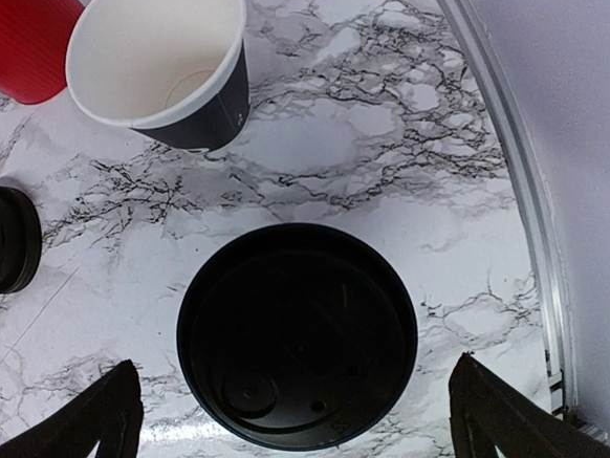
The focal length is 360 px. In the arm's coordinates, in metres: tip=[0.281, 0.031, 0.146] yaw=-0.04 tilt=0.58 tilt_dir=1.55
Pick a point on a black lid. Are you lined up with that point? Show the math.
Black lid: pixel (297, 326)
Where the gripper would land: (296, 364)
Error right in the image ≈ 0.001 m
Error up in the image ≈ 0.012 m
Image right, in the arm's axes = (cos(yaw), sin(yaw)) = (cos(-0.04), sin(-0.04)) = (0.999, -0.040)
Image up, in the arm's axes = (-sin(yaw), cos(yaw)) = (0.040, 0.999)
Move = error right · image right + error up · image up = 0.001 · (0.999, -0.040) + 0.012 · (0.040, 0.999) = (0.001, 0.012) m
Target = tip + move = (0.281, 0.031) + (0.001, 0.012) = (0.282, 0.043) m
Length of the move = √(0.001² + 0.012²) = 0.012 m
Lined up (within 0.02 m)? 0.012 < 0.02, so yes
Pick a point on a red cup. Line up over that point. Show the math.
Red cup: pixel (22, 13)
Where the gripper would land: (296, 364)
Error right in the image ≈ -0.178 m
Error up in the image ≈ 0.189 m
Image right, in the arm's axes = (cos(yaw), sin(yaw)) = (cos(-0.04), sin(-0.04)) = (0.999, -0.040)
Image up, in the arm's axes = (-sin(yaw), cos(yaw)) = (0.040, 0.999)
Move = error right · image right + error up · image up = -0.178 · (0.999, -0.040) + 0.189 · (0.040, 0.999) = (-0.170, 0.196) m
Target = tip + move = (0.281, 0.031) + (-0.170, 0.196) = (0.111, 0.227) m
Length of the move = √((-0.170)² + 0.196²) = 0.259 m
Lined up before the move (within 0.02 m)? 0.259 ≥ 0.02, so no
